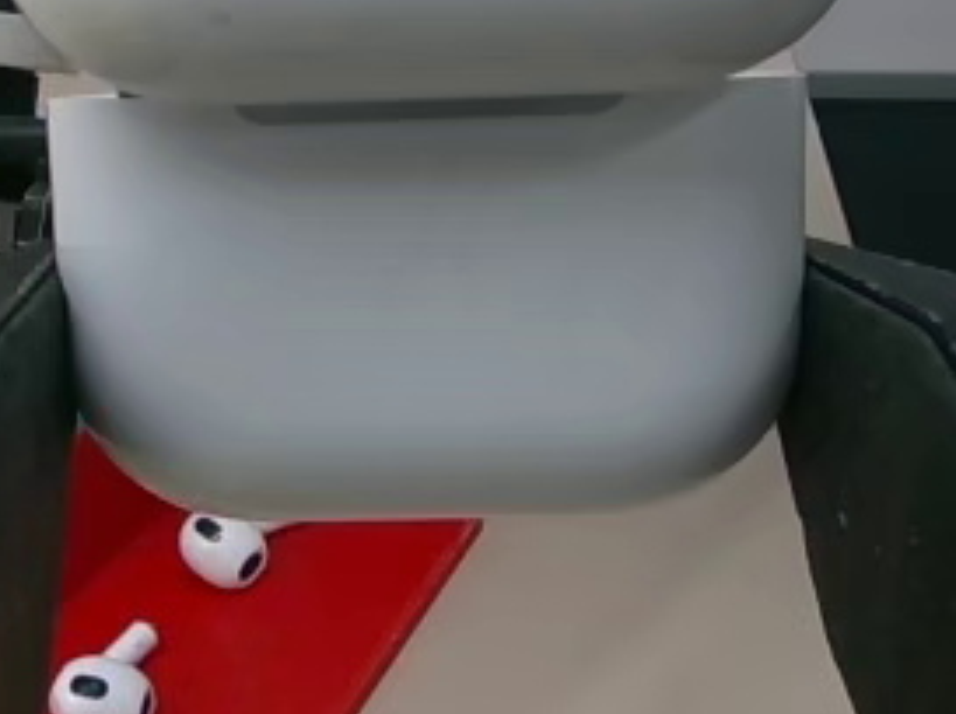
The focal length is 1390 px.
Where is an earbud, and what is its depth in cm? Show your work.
Position in the image: (222, 551)
Edges: (181, 548), (269, 557)
Span in pixels = sqrt((269 - 181)^2 + (557 - 548)^2) = 88 px
Physical span ≈ 1.8 cm
Depth = focal length * physical span / span in pixels = 1390 * 1.8 / 88 = 28.4 cm
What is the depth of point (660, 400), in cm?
8.7
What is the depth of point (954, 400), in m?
0.071
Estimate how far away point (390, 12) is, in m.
0.074
